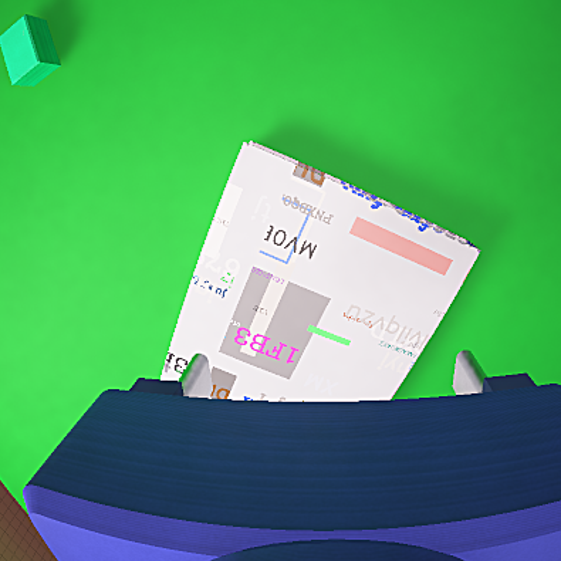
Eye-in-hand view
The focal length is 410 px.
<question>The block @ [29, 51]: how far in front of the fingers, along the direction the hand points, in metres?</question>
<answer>around 0.049 m</answer>
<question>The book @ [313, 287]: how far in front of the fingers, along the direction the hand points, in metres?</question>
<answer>around 0.066 m</answer>
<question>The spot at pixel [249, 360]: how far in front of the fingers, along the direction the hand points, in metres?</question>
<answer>around 0.068 m</answer>
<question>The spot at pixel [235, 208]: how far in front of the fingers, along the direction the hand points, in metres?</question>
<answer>around 0.063 m</answer>
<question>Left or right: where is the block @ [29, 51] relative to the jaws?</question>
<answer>left</answer>
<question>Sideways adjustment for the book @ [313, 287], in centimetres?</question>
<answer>left 1.1 cm</answer>
